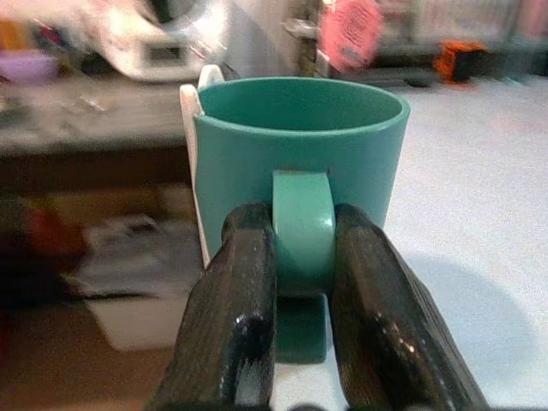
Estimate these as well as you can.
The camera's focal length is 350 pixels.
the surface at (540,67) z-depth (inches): 34.7
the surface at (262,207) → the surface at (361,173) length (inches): 1.4
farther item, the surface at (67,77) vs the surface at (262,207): surface at (67,77)
